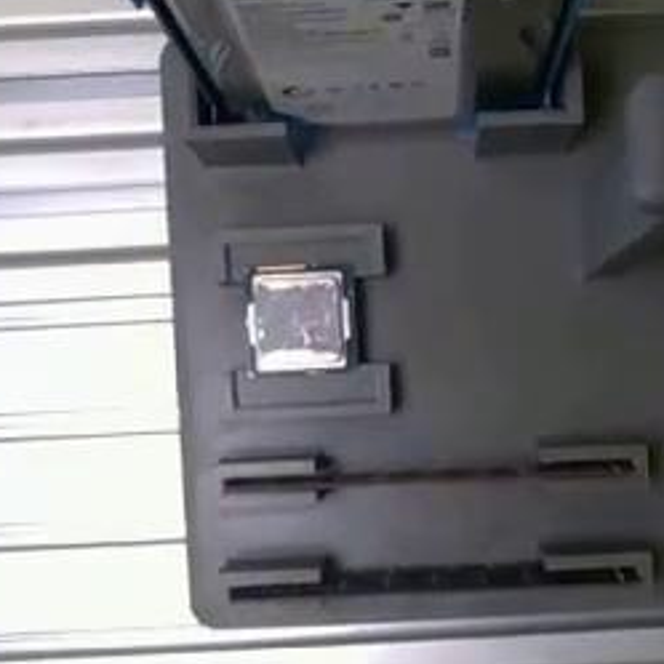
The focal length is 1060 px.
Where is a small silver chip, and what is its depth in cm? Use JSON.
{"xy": [300, 308], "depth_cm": 35.0}
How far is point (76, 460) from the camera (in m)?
0.37
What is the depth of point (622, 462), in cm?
34.6
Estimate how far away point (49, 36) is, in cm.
36.4
